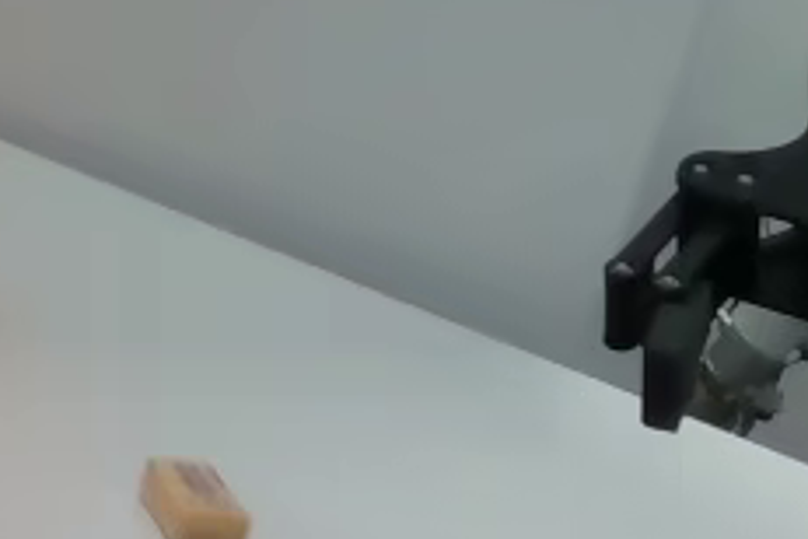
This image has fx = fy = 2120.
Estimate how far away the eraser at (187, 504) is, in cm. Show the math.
Real span ≈ 3.1 cm
Opposite edges: (140, 499), (244, 511)
Span in the image = √((244 - 140)² + (511 - 499)²) = 105 px
Depth = focal length · real span / span in the image = 2120 · 3.1 / 105 = 62.6 cm
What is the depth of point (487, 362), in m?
0.86
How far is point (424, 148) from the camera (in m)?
0.95
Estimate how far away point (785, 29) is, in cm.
273.6
